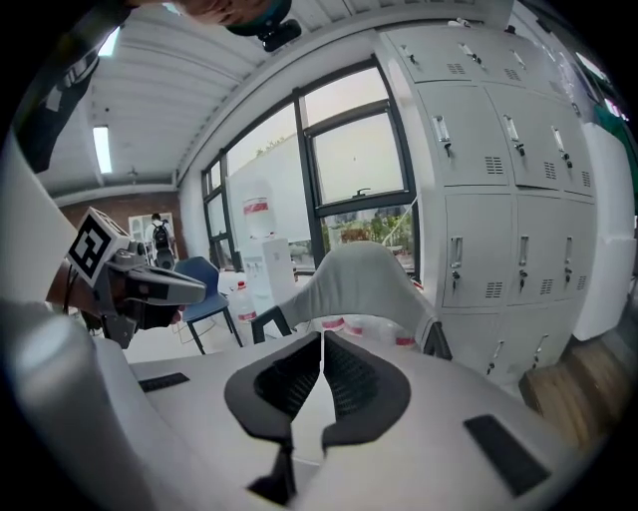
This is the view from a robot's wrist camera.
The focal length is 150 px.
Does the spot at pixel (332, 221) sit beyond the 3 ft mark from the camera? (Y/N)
Y

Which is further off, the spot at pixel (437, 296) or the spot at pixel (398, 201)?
the spot at pixel (398, 201)

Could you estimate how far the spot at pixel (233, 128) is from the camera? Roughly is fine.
6 ft

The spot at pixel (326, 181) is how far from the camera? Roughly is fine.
5 ft

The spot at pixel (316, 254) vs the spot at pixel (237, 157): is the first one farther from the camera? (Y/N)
N

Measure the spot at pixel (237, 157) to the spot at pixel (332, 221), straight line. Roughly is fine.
7 ft

